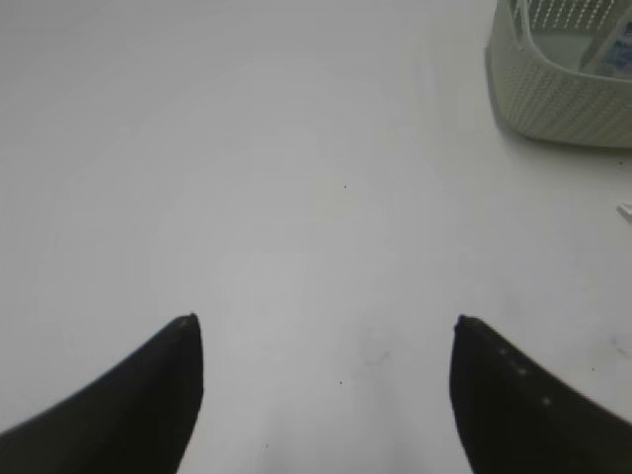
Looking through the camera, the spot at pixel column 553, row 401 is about 8.1 centimetres away.
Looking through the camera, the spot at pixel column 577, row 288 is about 33.0 centimetres away.
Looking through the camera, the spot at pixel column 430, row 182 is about 35.5 centimetres away.
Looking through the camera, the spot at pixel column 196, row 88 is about 38.8 centimetres away.
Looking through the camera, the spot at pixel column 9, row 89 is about 38.9 centimetres away.
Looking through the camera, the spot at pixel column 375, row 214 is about 34.2 centimetres away.
